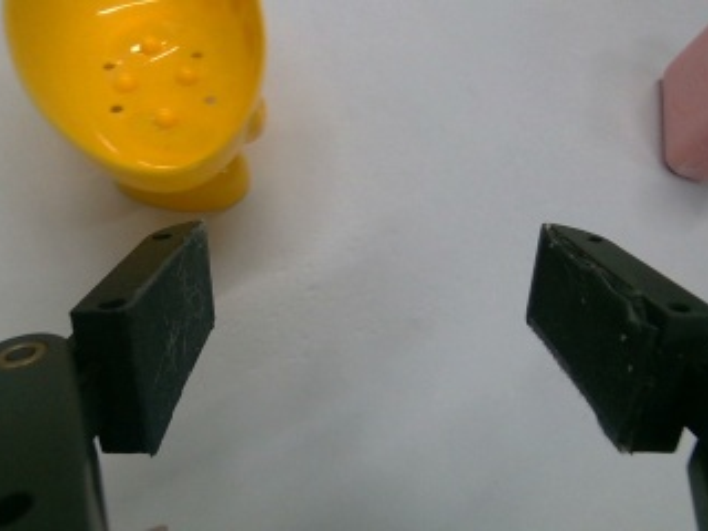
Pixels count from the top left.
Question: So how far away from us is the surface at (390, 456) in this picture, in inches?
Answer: ~6.0 inches.

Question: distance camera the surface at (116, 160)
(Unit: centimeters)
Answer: ~12.4 centimeters.

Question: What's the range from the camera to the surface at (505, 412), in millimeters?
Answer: ~166 millimeters.

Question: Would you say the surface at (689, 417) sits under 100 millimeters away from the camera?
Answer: Yes.

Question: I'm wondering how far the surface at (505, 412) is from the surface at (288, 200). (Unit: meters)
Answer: ~0.110 meters.

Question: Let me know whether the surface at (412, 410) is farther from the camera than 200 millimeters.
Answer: No.

